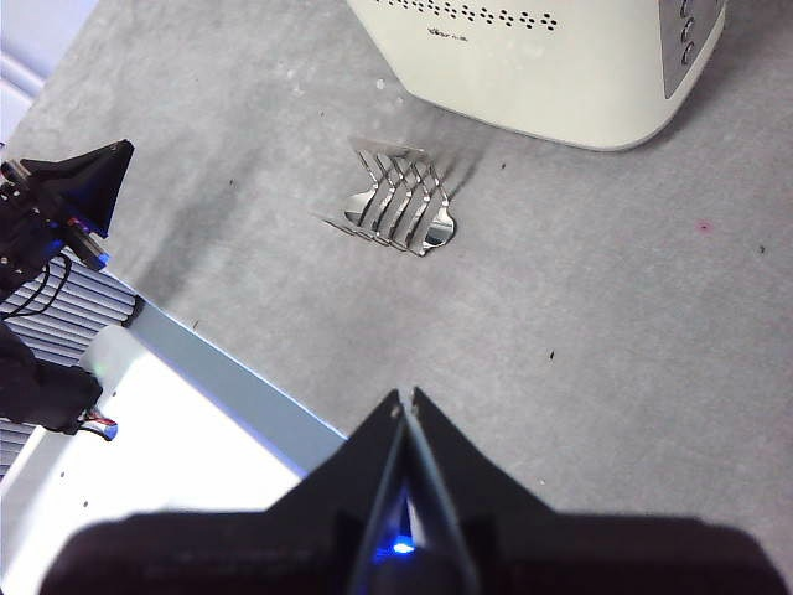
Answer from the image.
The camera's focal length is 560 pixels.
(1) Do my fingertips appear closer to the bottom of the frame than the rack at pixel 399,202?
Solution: yes
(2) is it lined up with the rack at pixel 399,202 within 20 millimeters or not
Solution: no
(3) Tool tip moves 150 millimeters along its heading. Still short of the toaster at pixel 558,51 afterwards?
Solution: yes
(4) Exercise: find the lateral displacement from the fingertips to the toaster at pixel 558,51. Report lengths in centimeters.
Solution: right by 8.8 centimeters
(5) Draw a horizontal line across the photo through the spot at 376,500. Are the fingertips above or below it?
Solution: above
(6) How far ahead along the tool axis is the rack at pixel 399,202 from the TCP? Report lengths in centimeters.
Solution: about 39.0 centimeters
